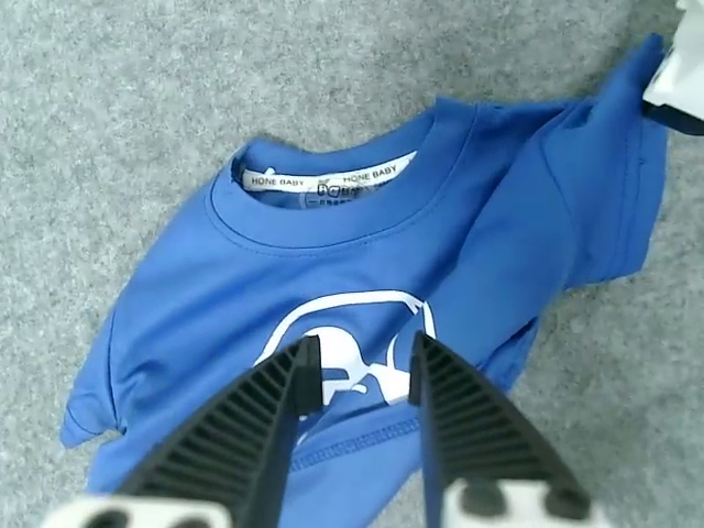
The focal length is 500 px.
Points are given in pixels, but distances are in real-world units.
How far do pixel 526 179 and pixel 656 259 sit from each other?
3.08 inches

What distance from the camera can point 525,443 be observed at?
88 mm

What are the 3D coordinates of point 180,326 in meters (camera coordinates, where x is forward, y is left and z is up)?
(0.255, 0.087, -0.031)

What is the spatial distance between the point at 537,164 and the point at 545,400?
119 mm

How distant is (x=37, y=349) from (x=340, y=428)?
0.594ft

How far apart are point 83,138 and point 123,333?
0.113 metres

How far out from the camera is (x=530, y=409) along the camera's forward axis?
0.255 metres

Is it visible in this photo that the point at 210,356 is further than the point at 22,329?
No

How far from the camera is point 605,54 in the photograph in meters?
0.245

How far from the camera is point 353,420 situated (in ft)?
0.813

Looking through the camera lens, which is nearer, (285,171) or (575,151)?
(575,151)

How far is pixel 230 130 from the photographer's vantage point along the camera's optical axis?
26.9 centimetres

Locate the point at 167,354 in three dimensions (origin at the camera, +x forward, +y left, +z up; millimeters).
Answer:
(252, 92, -45)

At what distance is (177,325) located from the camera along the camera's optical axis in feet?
0.837

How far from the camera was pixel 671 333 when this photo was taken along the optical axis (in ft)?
0.805

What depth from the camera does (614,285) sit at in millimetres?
248

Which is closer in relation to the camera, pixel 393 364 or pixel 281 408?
pixel 281 408

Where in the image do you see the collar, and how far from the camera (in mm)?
(329,187), 261 mm
